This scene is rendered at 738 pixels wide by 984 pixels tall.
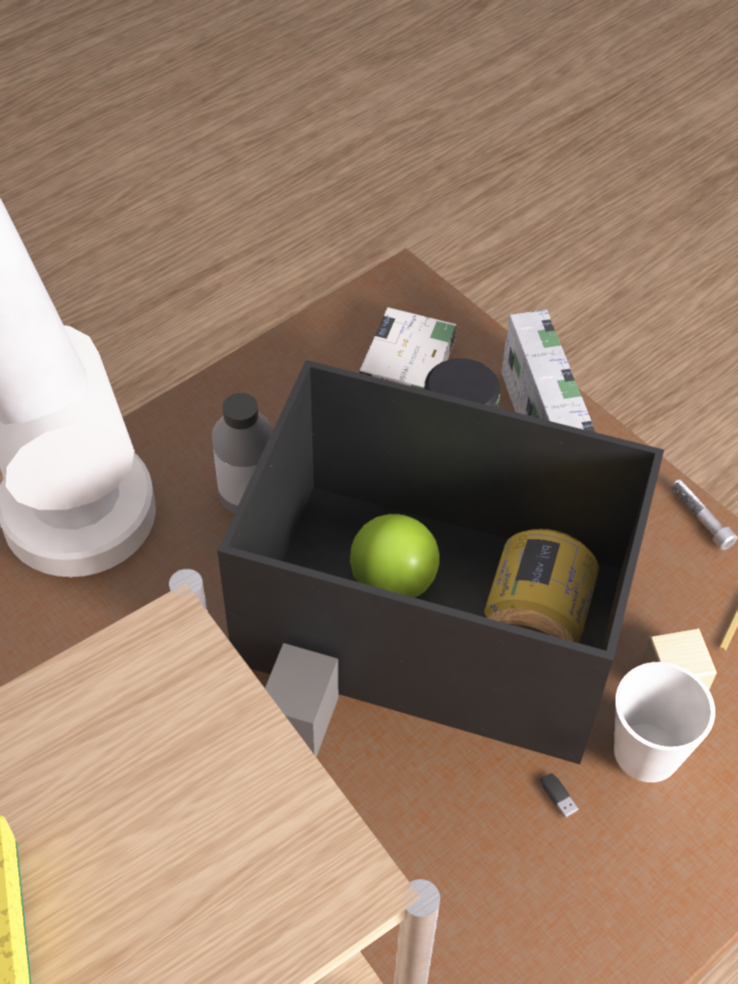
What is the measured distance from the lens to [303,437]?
1181 millimetres

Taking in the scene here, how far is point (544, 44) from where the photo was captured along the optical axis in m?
3.083

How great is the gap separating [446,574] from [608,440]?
206 mm

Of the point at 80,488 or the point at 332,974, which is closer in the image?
the point at 332,974

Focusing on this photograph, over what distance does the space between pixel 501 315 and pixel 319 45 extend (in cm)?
89.1

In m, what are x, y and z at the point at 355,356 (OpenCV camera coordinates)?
(-0.014, -0.134, 1.374)

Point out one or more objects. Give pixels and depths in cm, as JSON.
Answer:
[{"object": "bolt", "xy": [705, 516], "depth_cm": 124.6}, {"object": "box", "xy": [407, 348], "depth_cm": 134.6}]

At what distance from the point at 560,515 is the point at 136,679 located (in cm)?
56.6

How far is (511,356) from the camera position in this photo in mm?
1314

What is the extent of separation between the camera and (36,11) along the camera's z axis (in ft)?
10.266

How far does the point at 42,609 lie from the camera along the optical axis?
47.05 inches

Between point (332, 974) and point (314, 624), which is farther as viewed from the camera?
point (314, 624)

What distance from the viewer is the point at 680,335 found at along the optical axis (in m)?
2.565

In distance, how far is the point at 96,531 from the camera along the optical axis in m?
1.202

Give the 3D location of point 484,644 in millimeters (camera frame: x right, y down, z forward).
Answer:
(85, 112, 1016)

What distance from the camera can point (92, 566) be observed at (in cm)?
120.4

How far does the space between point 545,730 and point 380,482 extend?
0.907 feet

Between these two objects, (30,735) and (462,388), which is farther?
(462,388)
